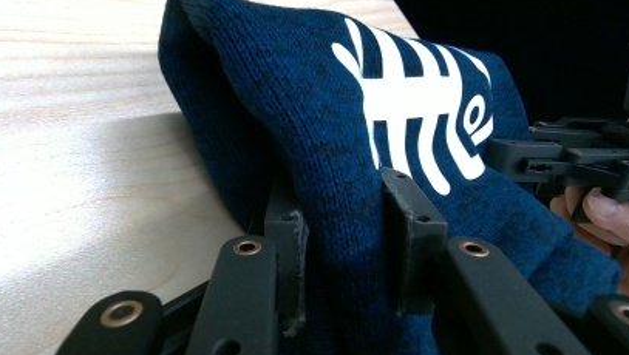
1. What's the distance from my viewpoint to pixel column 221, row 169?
About 94mm.
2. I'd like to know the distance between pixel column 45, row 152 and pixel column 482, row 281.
~109mm
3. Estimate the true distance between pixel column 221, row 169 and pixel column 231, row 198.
I get 9mm.
